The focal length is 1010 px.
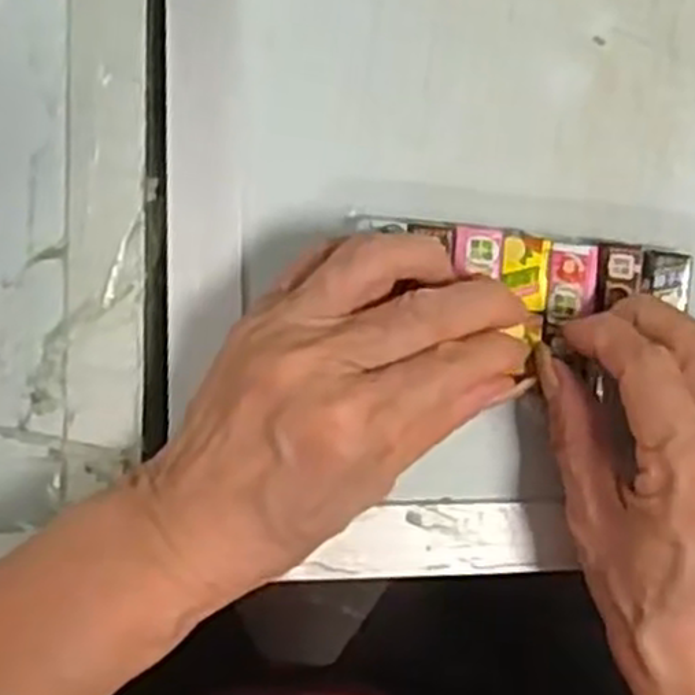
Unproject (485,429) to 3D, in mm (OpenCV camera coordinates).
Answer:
(48, 28, 344)

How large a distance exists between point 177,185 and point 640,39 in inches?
6.64

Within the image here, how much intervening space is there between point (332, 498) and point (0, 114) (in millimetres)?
174

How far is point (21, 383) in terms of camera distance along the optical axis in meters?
0.354

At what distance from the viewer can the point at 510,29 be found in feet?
1.137

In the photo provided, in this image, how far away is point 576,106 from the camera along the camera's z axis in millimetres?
344

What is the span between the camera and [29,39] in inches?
13.92

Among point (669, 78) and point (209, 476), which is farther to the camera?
point (669, 78)

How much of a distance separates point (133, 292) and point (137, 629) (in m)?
0.110

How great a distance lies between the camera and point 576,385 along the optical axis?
1.051ft

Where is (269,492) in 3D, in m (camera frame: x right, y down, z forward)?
(-0.021, 0.041, 0.293)

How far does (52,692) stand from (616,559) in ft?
0.538

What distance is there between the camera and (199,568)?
0.303 meters

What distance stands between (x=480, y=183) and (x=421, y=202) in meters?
0.022

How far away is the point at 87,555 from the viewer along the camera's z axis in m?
0.302

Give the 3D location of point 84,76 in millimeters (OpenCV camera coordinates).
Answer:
(-86, -91, 351)

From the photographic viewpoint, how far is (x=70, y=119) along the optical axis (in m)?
0.351

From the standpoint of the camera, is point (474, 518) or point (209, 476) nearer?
point (209, 476)

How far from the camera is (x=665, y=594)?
0.283 m

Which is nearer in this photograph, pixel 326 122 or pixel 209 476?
pixel 209 476

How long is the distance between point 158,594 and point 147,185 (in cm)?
13.5
